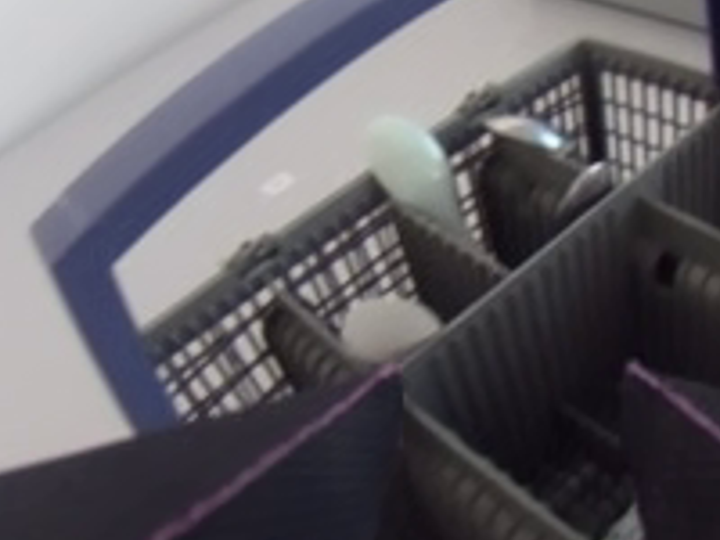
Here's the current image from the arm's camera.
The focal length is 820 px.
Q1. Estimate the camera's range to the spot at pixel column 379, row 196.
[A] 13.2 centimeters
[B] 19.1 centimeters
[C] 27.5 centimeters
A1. [C]

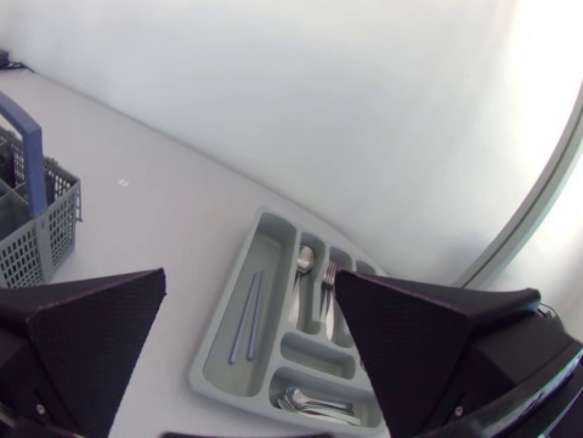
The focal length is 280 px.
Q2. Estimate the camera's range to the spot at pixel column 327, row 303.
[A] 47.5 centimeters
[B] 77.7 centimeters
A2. [A]

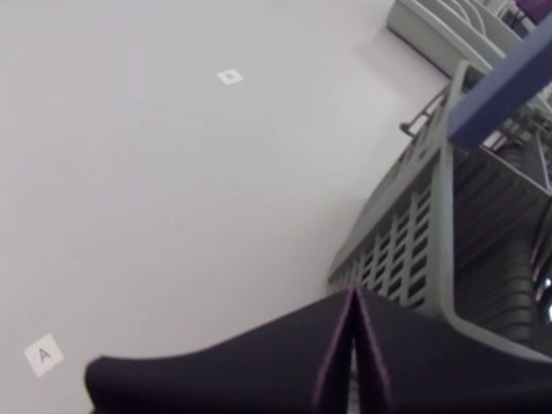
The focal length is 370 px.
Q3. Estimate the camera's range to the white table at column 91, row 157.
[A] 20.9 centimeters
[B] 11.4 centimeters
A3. [A]

